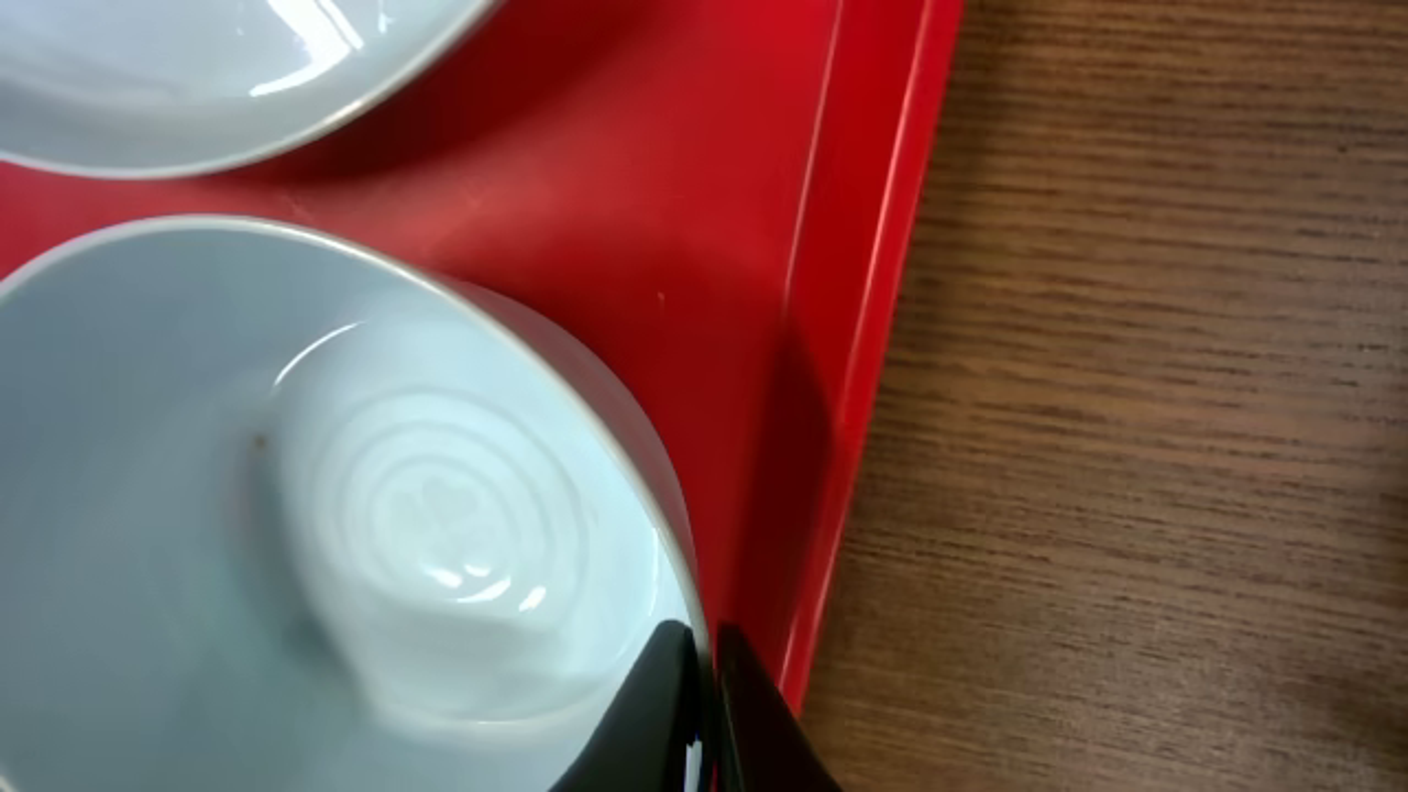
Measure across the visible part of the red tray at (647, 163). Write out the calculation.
True size ≈ 14.3 cm
Edges: (146, 182), (881, 354)
Apparent size = √((881 − 146)² + (354 − 182)²) = 755 px
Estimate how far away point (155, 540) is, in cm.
12.3
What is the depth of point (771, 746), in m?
0.061
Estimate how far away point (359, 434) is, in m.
0.133
